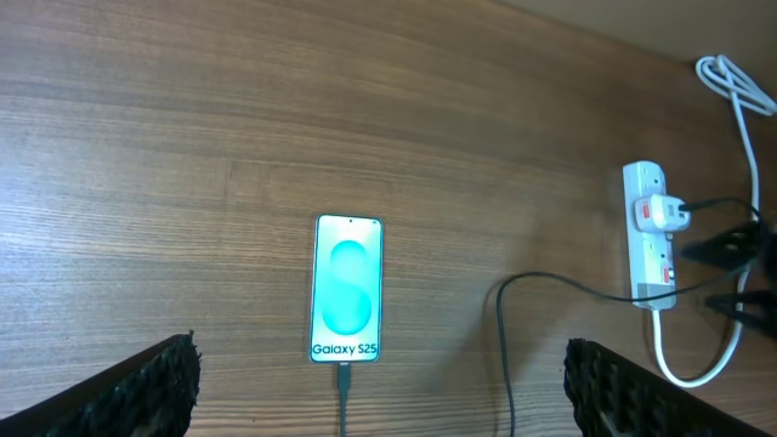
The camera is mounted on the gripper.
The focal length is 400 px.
> From the camera's perspective, is 'to the right of the socket located at (651, 267)' a wrong description of where the phone located at (346, 305) is?
Yes.
> Which side of the frame, left or right, would you cut away to lose the phone located at (346, 305) while keeping the socket located at (651, 267)?
Left.
